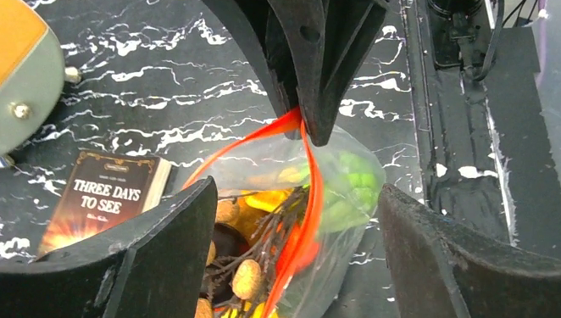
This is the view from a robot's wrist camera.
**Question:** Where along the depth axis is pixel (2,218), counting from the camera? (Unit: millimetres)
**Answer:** About 519 mm.

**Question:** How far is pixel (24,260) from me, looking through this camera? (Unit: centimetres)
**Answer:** About 48.5 cm.

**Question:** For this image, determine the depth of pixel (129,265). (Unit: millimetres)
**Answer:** About 80 mm.

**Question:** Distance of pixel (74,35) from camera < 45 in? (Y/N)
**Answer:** Y.

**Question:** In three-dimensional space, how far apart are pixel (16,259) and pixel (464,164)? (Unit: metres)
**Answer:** About 0.563 m.

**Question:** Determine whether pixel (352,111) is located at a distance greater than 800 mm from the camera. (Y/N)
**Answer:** N.

